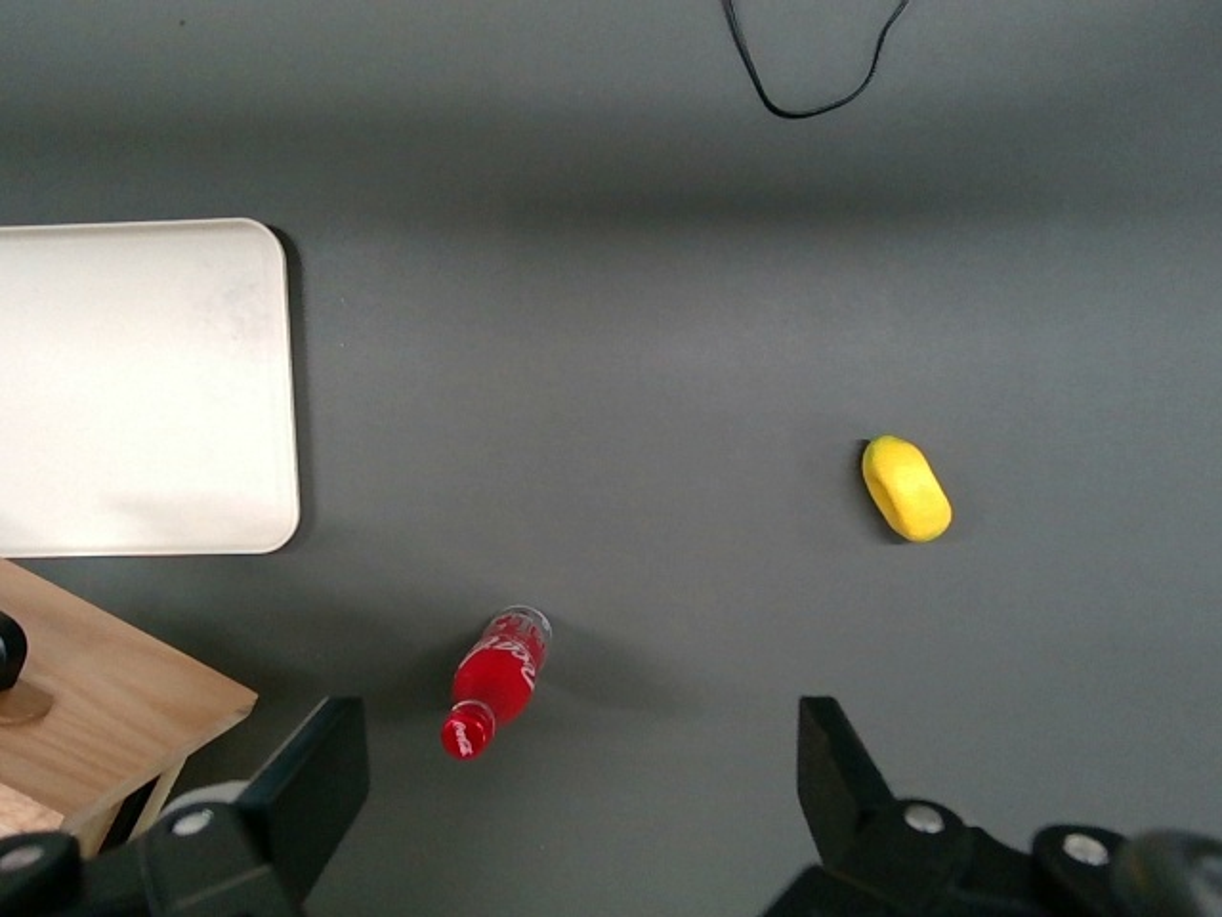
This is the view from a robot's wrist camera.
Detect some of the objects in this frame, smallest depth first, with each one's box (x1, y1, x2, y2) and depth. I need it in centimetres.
1. black round knob: [0, 611, 29, 692], 34.1 cm
2. wooden box: [0, 560, 256, 856], 38.0 cm
3. red soda bottle: [441, 606, 552, 760], 46.7 cm
4. yellow lemon: [861, 436, 953, 543], 53.9 cm
5. white tray: [0, 220, 298, 558], 60.1 cm

